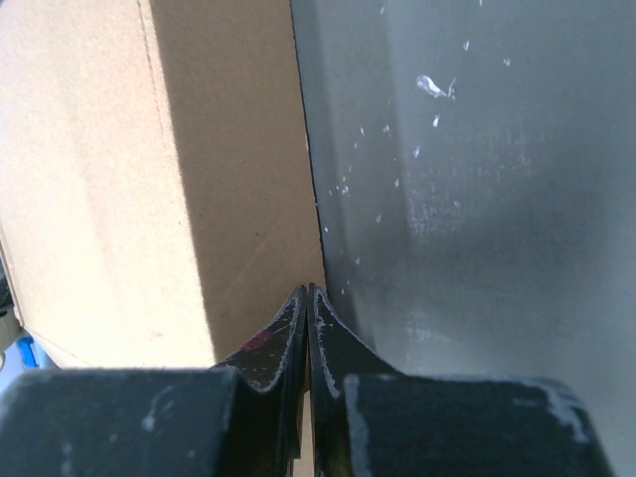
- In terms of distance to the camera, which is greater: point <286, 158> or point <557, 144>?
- point <286, 158>
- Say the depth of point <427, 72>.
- 12.3 centimeters
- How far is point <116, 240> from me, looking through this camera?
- 15.3 centimeters
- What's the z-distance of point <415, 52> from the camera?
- 12.4 centimeters
